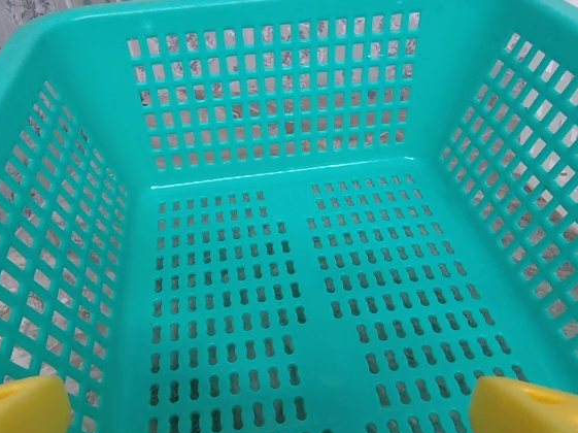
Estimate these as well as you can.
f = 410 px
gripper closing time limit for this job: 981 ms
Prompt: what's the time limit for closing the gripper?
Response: 981 ms

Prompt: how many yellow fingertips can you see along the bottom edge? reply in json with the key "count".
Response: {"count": 2}

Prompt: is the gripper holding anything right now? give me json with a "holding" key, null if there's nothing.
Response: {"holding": null}

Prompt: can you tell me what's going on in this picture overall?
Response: the camera is looking down into an empty teal plastic basket with rows of holes in its sides and bottom. two yellow gripper fingertips poke in at the lower corners. a greyish mottled surface shows through the holes.

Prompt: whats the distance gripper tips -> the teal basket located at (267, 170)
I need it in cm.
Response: 24.4 centimeters

